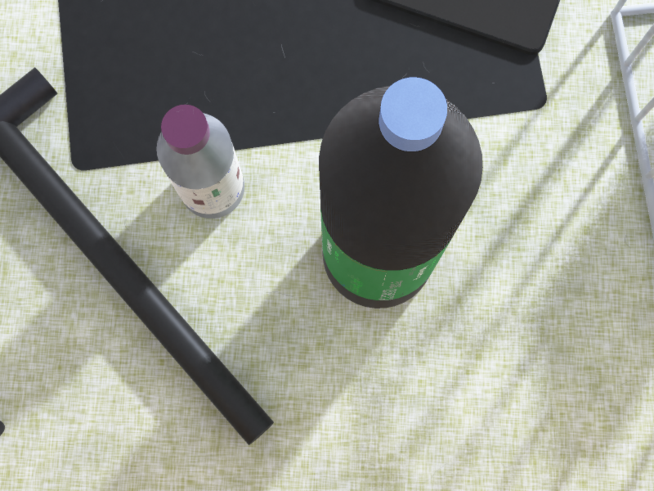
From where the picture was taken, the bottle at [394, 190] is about 44 centimetres away.
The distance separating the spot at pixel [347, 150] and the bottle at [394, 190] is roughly 3 centimetres.
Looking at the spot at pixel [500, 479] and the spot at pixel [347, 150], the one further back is the spot at pixel [500, 479].
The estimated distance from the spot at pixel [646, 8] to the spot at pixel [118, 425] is 54 centimetres.
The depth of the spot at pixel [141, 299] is 67 centimetres.
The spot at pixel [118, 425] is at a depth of 68 centimetres.
